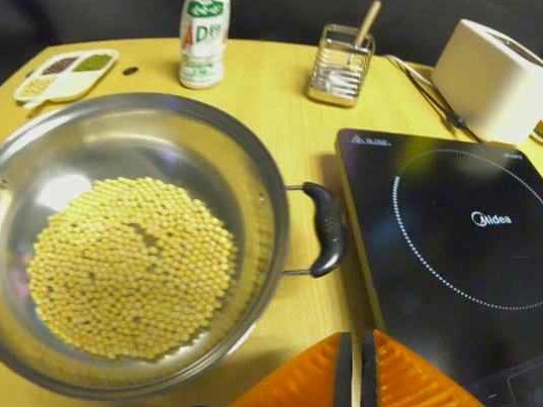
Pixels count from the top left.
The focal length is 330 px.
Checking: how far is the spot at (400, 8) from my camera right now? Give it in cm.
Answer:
59.1
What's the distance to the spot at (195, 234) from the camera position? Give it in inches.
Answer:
10.1
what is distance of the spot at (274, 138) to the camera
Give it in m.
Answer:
0.381
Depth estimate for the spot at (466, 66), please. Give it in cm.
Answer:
43.4
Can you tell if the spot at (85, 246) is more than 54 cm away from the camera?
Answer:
no
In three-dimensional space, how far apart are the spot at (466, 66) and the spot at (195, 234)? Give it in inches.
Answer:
20.4
